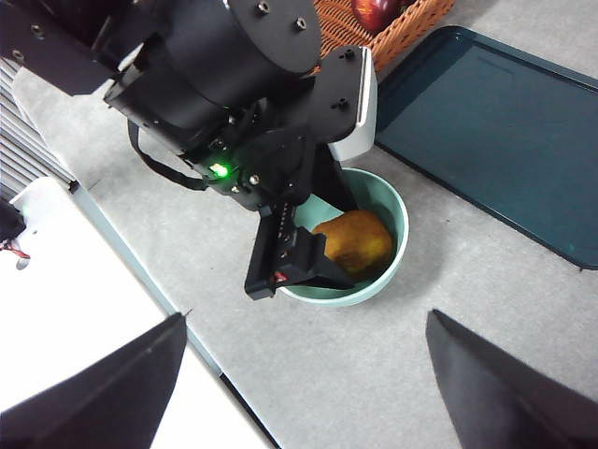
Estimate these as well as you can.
The desk @ (486, 309) and the spot at (16, 43) sit about 33.2 centimetres from each other.
The distance from the camera to the desk @ (486, 309) is 32.5 centimetres.
The distance from the spot at (275, 86) to the spot at (413, 232) is 21.2 centimetres.
Seen from the camera, the spot at (9, 340) lies at a depth of 43.4 centimetres.
The z-distance from the camera to the dark tray @ (505, 141) is 38.2 centimetres.
Looking through the camera, the spot at (16, 43) is about 17.9 centimetres away.
